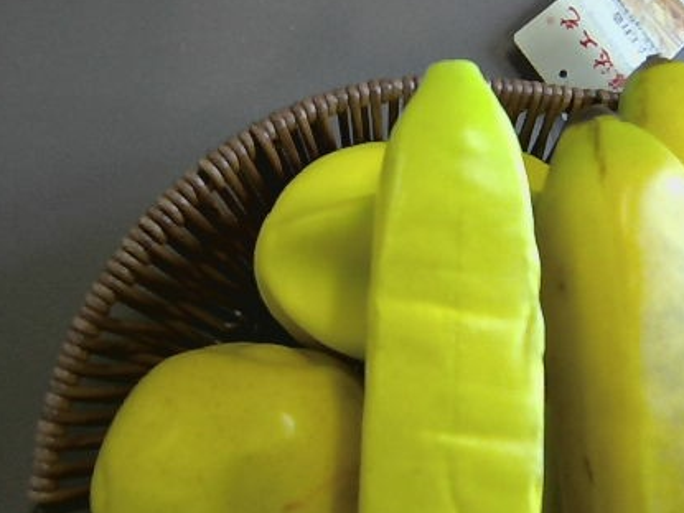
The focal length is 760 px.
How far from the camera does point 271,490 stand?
156mm

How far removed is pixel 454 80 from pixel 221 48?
0.120 meters

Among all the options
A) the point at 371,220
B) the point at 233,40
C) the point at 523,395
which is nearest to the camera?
the point at 523,395

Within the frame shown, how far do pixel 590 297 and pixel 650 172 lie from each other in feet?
0.101

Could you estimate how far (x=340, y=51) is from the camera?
0.253 m

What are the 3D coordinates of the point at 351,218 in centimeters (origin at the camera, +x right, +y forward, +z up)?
(0.2, 18.3, 0.9)

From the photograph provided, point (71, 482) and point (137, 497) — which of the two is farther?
point (71, 482)

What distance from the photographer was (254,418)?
162 mm

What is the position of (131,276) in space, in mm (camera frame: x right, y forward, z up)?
(-54, 195, -5)

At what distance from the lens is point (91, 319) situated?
191 mm

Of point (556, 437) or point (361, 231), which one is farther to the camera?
point (361, 231)

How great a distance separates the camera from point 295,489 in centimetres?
15.7

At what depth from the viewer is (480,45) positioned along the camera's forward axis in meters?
0.265

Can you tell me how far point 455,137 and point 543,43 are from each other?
0.146 meters

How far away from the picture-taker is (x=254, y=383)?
16.8 centimetres

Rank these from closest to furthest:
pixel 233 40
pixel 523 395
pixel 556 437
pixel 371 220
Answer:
pixel 523 395 → pixel 556 437 → pixel 371 220 → pixel 233 40

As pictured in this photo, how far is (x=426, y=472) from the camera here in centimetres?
12.3

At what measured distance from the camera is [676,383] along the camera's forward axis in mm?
150

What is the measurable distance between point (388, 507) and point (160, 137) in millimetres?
152

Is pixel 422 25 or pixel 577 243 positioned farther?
pixel 422 25

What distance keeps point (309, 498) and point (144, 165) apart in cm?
12.4

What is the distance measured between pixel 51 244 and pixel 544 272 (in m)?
0.147

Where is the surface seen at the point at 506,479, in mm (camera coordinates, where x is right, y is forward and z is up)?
(26, 121, -35)
